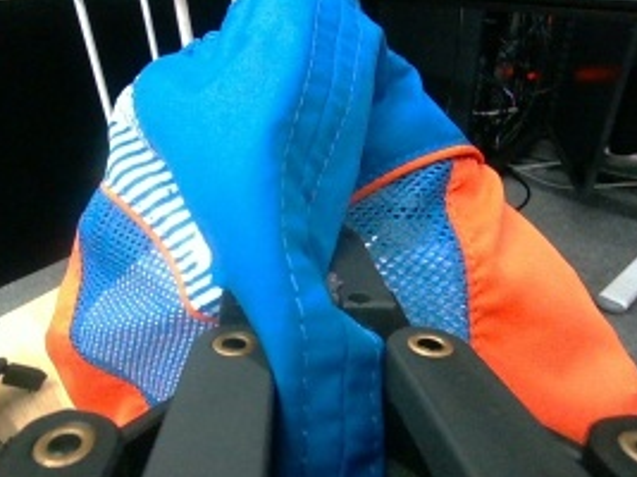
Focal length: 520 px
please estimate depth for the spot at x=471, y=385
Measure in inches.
The depth is 2.6in.

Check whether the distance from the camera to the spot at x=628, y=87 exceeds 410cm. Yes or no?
no

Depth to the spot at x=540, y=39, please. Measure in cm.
Looks like 195.7cm.

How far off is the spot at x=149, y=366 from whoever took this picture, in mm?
That's 118mm.

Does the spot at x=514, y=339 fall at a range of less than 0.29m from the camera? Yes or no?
yes

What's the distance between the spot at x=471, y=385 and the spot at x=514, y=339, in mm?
I get 60mm.

